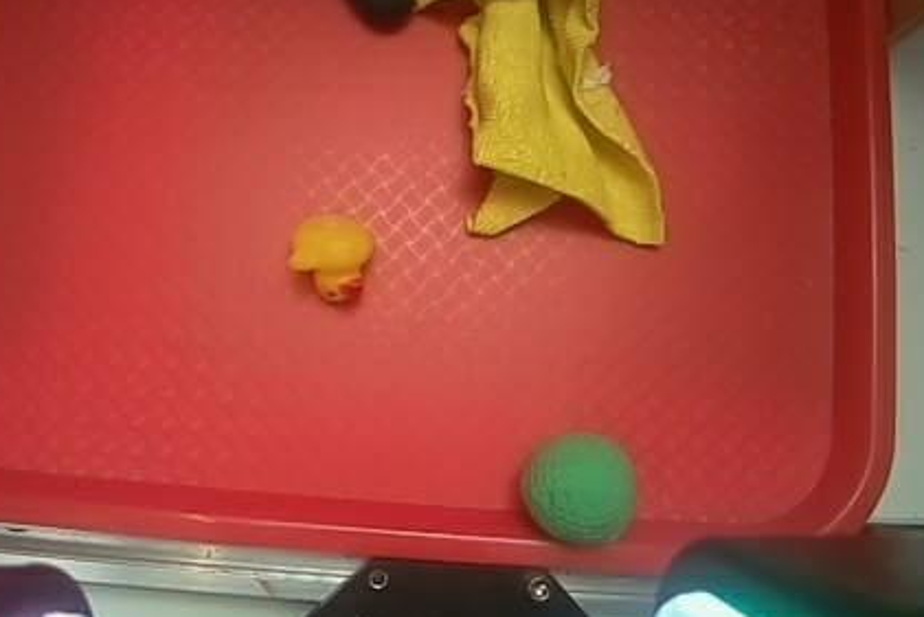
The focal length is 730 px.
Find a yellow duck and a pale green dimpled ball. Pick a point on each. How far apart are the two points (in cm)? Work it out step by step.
Yellow duck: at (332, 255), depth: about 28.1 cm
Pale green dimpled ball: at (582, 488), depth: about 25.8 cm
Gap in the image plane: about 12.4 cm
Depth gap = 28.1 - 25.8 = 2.3 cm
Distance = sqrt(gap in the image plane^2 + depth gap^2) = sqrt(12.4^2 + 2.3^2) = 12.6 cm
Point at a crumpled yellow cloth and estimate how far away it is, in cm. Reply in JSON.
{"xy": [551, 91], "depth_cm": 28.8}
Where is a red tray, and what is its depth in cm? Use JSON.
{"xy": [128, 484], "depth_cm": 28.9}
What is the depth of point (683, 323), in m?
0.289
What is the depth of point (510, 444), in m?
0.287
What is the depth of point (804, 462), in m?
0.283
